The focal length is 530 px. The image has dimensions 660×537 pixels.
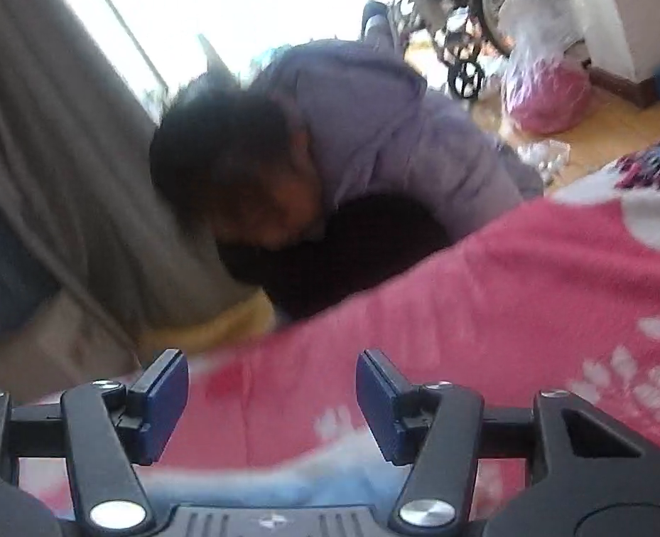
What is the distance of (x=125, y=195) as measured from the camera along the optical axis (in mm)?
1202

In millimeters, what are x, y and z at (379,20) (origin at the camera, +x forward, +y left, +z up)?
(1761, -191, 885)

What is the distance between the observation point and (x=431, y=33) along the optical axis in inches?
65.87

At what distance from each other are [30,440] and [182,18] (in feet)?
9.100

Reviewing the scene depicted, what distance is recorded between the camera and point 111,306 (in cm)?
141.4

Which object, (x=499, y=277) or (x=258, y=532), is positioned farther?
(x=499, y=277)

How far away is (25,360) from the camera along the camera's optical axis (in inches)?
45.91

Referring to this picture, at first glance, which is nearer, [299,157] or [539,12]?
[299,157]

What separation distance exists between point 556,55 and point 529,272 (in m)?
1.234

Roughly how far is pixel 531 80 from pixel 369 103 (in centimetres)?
94.1

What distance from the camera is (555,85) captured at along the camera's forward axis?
4.257 feet

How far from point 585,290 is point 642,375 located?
0.252 ft

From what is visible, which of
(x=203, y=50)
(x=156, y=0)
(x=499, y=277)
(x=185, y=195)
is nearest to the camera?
(x=499, y=277)

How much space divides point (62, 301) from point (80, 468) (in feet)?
4.423

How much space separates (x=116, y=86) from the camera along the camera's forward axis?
1091mm

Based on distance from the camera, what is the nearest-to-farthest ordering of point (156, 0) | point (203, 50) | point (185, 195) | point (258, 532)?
1. point (258, 532)
2. point (185, 195)
3. point (203, 50)
4. point (156, 0)

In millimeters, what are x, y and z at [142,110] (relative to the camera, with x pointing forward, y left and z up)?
(1142, 433, 366)

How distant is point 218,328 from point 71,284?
1.370 ft

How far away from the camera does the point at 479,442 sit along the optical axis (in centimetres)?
8.1

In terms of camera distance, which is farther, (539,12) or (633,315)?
(539,12)

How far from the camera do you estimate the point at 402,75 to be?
634 mm

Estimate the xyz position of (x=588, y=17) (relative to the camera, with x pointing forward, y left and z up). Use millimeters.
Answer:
(1235, -739, 677)

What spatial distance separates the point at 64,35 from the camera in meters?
1.002
